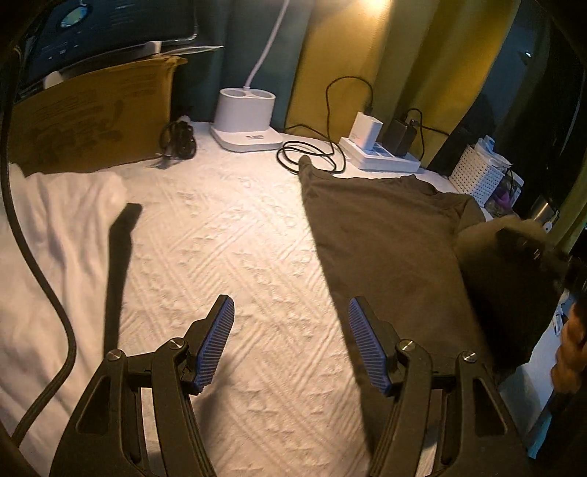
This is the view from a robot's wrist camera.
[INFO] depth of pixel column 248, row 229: 19.1 cm
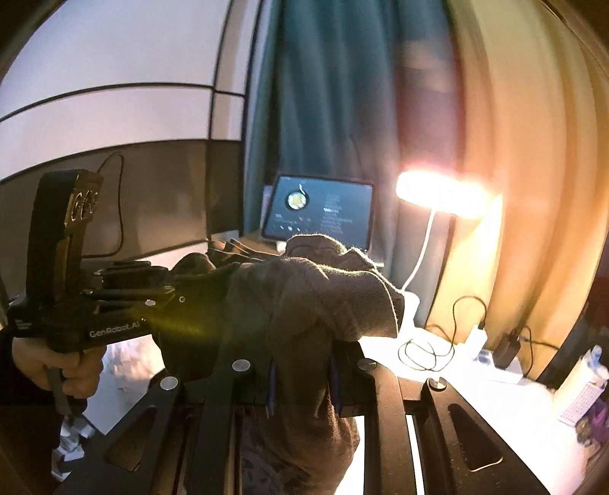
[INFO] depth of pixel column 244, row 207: 57.2 cm
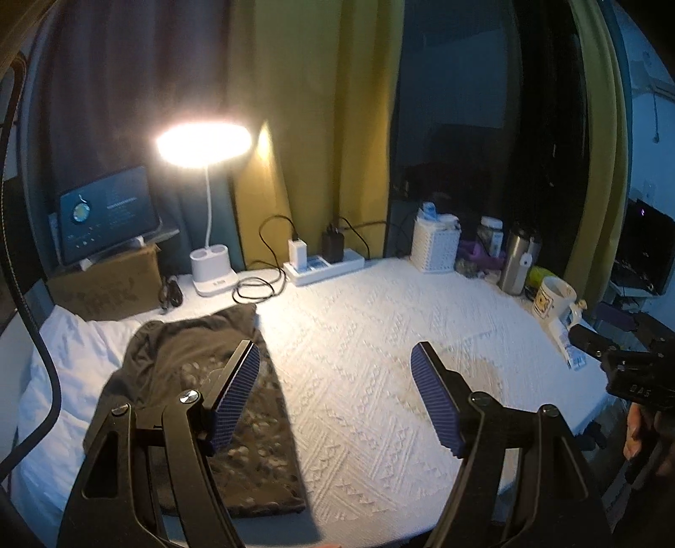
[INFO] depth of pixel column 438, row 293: 52.4 cm
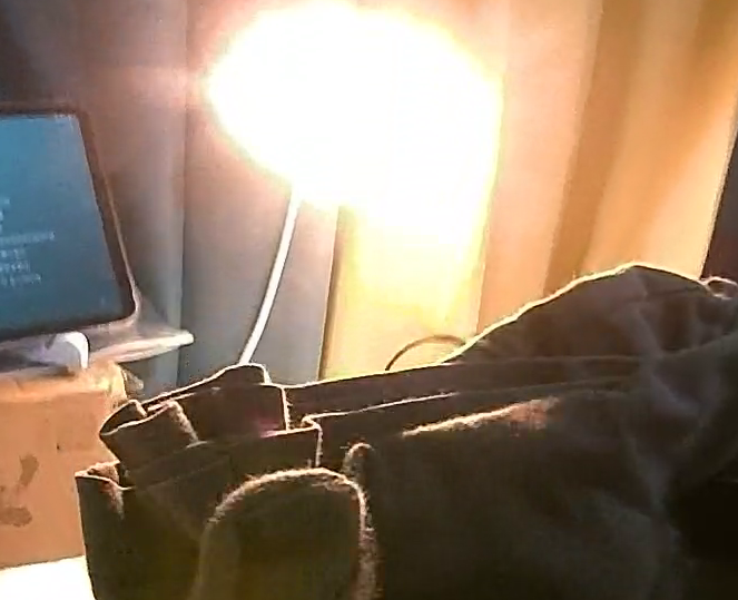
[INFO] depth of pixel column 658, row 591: 11.5 cm
